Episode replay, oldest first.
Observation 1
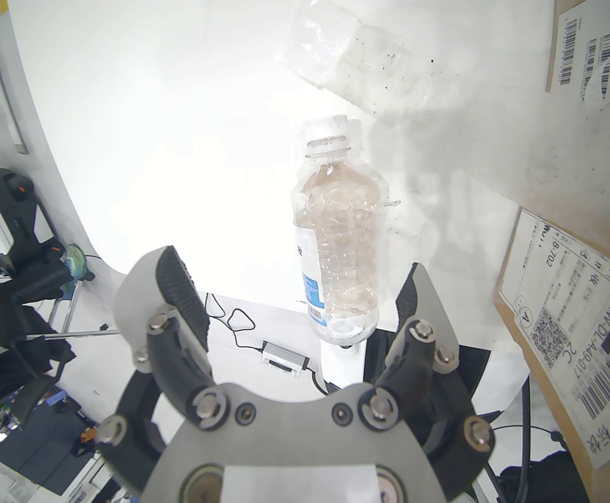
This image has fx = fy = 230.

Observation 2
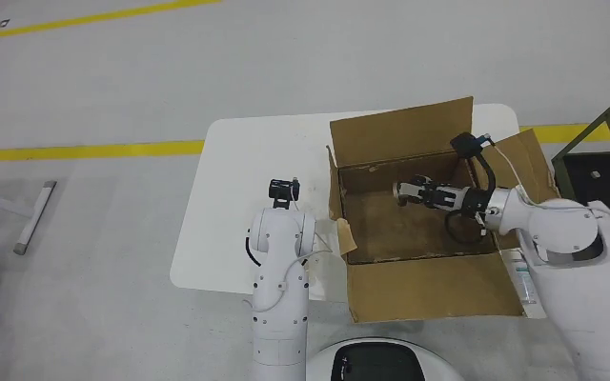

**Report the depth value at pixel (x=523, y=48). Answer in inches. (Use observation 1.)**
4.8 inches.

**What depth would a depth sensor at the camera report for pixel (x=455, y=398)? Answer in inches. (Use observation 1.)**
2.8 inches.

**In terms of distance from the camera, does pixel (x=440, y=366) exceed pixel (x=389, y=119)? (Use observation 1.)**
Nope.

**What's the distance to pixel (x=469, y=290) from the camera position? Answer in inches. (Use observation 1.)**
8.3 inches.

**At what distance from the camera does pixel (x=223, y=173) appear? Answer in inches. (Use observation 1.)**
8.8 inches.

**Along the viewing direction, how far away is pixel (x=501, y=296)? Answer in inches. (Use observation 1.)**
7.7 inches.

